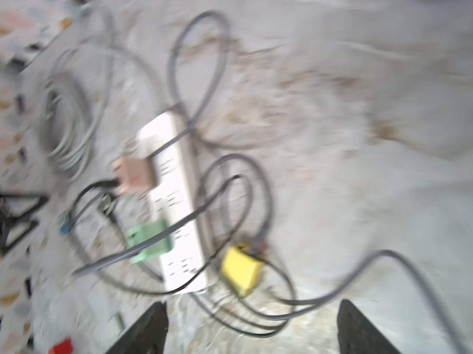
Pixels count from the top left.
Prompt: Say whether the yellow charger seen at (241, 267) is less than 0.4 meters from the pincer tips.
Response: yes

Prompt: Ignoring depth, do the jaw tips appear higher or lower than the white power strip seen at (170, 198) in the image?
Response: lower

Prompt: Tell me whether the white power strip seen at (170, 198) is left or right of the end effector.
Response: left

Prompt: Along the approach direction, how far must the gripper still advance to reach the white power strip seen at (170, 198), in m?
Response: ~0.203 meters

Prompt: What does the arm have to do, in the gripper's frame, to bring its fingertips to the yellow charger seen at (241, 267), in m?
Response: 0.013 meters to the left; 0.102 meters down; 0.124 meters forward

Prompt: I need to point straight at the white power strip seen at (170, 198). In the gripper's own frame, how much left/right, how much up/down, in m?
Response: 0.113 meters to the left; 0.064 meters down

